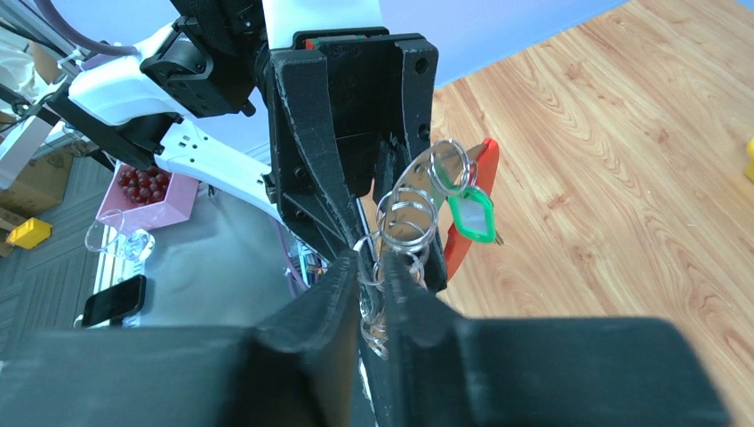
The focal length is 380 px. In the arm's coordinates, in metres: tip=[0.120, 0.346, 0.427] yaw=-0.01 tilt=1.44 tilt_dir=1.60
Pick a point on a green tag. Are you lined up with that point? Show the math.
Green tag: pixel (472, 208)
Where the gripper would land if lowered straight down: (468, 388)
Gap right in the image ≈ 0.046 m
Gap up in the image ≈ 0.023 m
Image right, in the arm's axes = (cos(yaw), sin(yaw)) = (cos(-0.01), sin(-0.01)) = (1.000, -0.010)
Image up, in the arm's axes = (-sin(yaw), cos(yaw)) = (0.010, 1.000)
Move = gap right · image right + gap up · image up = 0.046 · (1.000, -0.010) + 0.023 · (0.010, 1.000) = (0.046, 0.023) m
Target = tip + move = (0.120, 0.346) + (0.046, 0.023) = (0.166, 0.369) m
Length of the move = √(0.046² + 0.023²) = 0.051 m
Lined up (within 0.02 m)? 0.051 ≥ 0.02, so no
